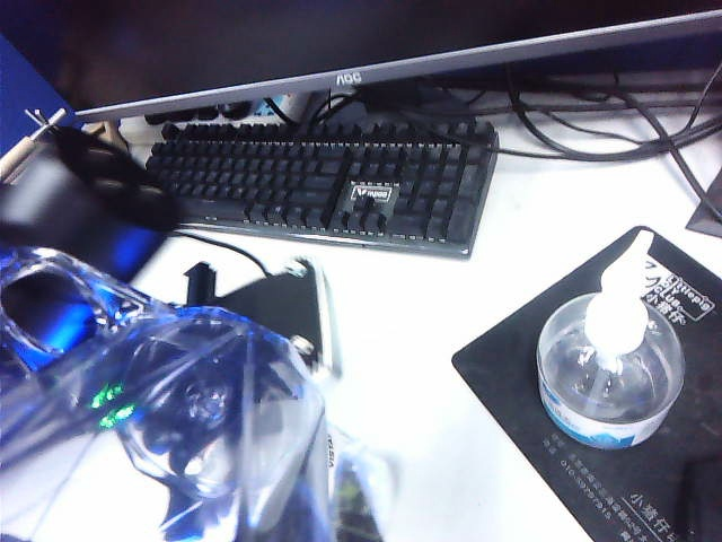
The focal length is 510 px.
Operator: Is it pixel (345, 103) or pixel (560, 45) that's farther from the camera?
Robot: Pixel (345, 103)
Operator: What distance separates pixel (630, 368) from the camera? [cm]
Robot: Roughly 30.2 centimetres
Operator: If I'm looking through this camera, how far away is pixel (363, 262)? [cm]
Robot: Roughly 51.7 centimetres
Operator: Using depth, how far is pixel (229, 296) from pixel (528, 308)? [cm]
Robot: Roughly 26.8 centimetres
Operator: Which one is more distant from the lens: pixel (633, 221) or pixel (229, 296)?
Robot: Pixel (633, 221)
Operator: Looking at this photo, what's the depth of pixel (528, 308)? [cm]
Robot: Roughly 43.9 centimetres
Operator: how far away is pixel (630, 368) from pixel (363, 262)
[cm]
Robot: Roughly 27.5 centimetres
